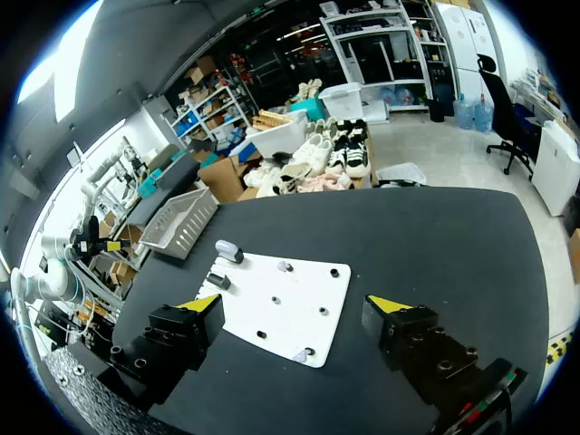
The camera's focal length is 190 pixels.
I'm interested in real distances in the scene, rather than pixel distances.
**The spot at pixel (218, 112) and the spot at pixel (369, 219): distance?**
around 414.5 cm

**Tell me the depth offset from the spot at pixel (414, 246) to the spot at pixel (285, 206).**
around 20.1 cm

**Which of these is closer to the viewer: the spot at pixel (369, 219) or the spot at pixel (165, 240)?**
the spot at pixel (369, 219)

**For this image, is the camera closer to the spot at pixel (285, 288) or not, when compared with the spot at pixel (218, 112)?**
yes

**Using depth, how far is the spot at pixel (165, 240) from the spot at pixel (414, 246)?**
around 80.8 cm

